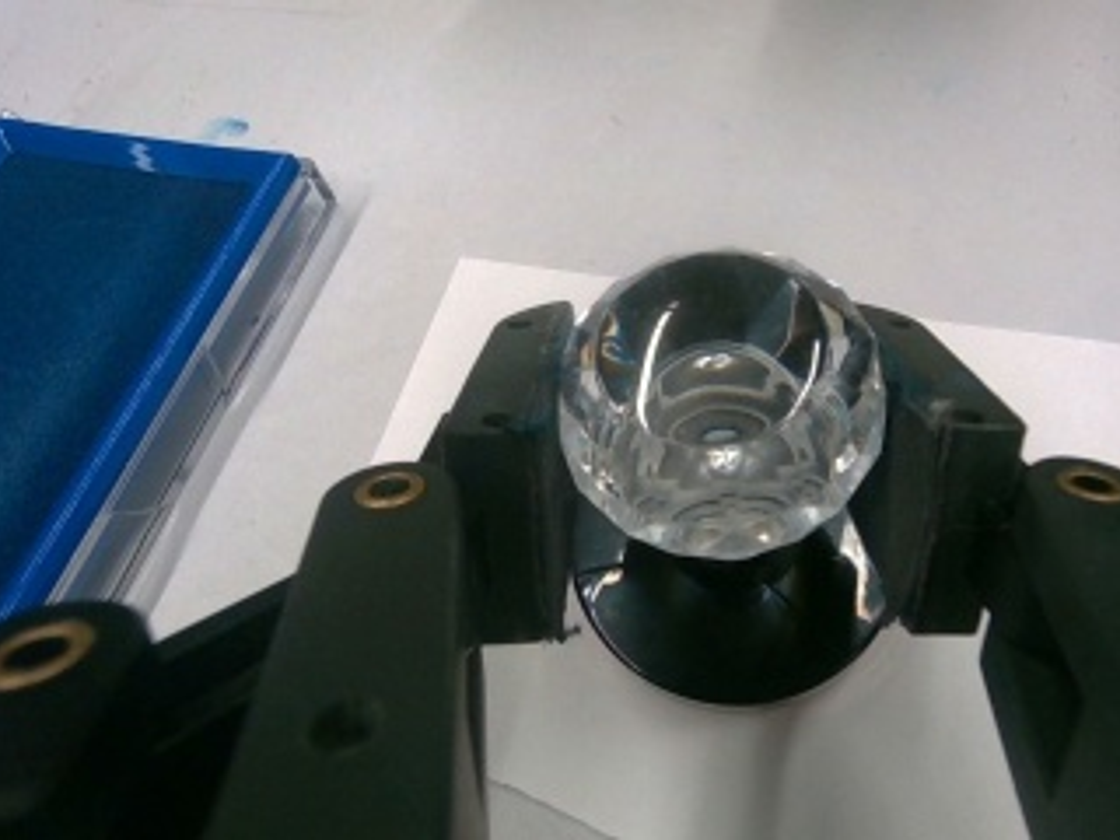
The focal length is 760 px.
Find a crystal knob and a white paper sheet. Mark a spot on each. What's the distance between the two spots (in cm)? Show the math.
Crystal knob: at (722, 397), depth ≈ 8.7 cm
White paper sheet: at (869, 761), depth ≈ 11.8 cm
Offset across the image ≈ 6.1 cm
Depth offset = 11.8 - 8.7 = 3.1 cm
Distance = √(offset across the image² + depth offset²) = √(6.1² + 3.1²) = 6.8 cm
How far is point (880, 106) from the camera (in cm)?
18.0
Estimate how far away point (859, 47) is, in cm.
18.9
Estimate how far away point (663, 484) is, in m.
0.08
